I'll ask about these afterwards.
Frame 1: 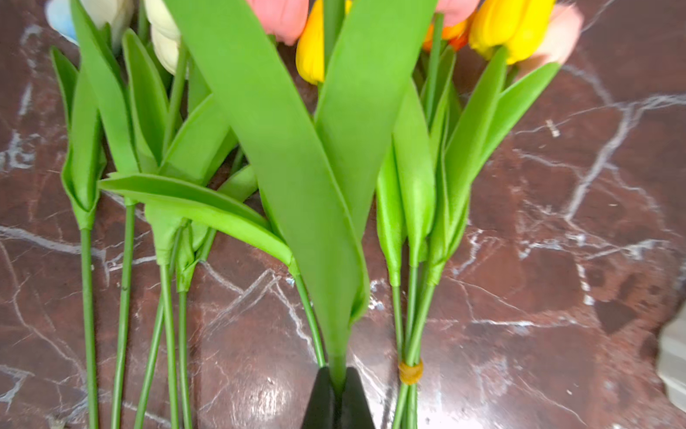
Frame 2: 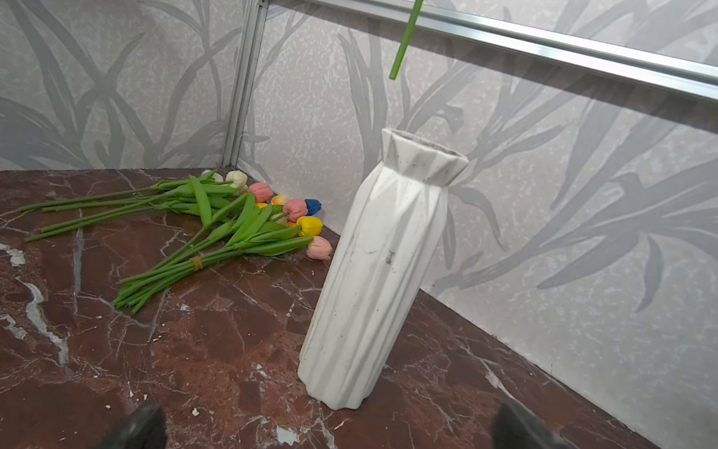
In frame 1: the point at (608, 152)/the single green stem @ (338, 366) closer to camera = the single green stem @ (338, 366)
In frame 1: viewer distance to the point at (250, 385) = 20.3 centimetres
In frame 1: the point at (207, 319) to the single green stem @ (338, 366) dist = 15.3 centimetres
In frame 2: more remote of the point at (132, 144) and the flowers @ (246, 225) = the point at (132, 144)
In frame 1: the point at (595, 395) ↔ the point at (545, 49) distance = 21.9 centimetres
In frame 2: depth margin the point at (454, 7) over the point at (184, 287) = 18.0 centimetres
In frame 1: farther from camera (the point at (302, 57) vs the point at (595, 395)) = the point at (595, 395)
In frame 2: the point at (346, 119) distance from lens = 69.3 centimetres
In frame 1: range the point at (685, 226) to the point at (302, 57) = 27.5 centimetres
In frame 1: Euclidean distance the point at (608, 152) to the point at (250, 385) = 28.7 centimetres
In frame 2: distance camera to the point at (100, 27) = 53.9 centimetres
